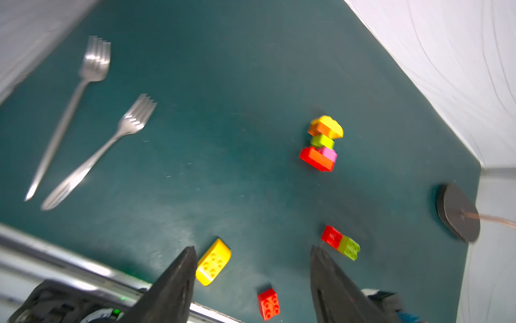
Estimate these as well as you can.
Give the along-axis distance from the fingertip plane to the yellow round-topped brick at 337,132. Use cm. Format: JSON
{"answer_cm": 28.7}
Give me the depth of the red square at 267,298. Use cm. Format: JSON
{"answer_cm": 31.4}
In the gripper frame, how far must I translate up or down so I'm aligned with the fork at 133,121 in cm? Format: JSON Count down as positive.
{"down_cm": -0.7}
